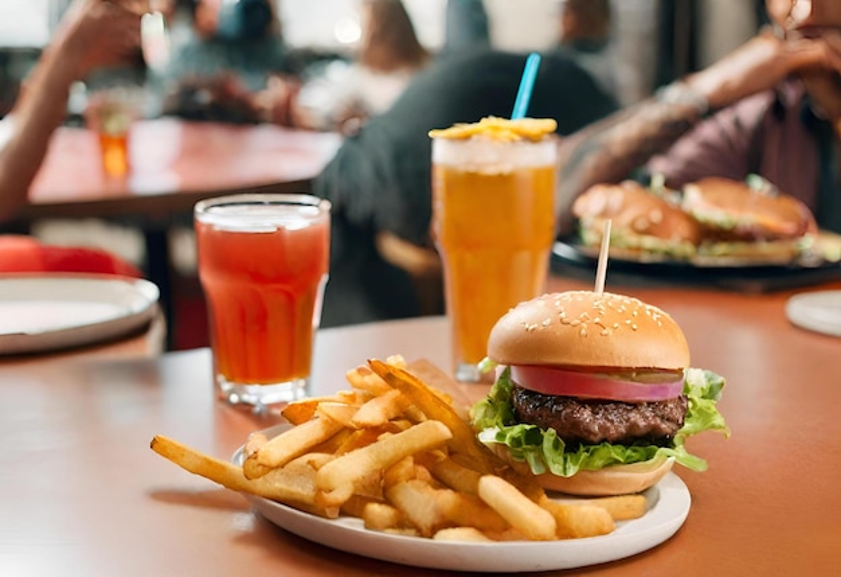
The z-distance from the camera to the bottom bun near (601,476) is 902 millimeters.
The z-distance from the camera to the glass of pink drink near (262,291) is 1146 millimeters.
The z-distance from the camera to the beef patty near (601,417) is 906 millimeters.
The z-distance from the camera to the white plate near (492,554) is 827 millimeters.
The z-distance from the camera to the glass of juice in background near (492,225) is 1222 millimeters.
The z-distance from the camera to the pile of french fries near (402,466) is 884 millimeters.
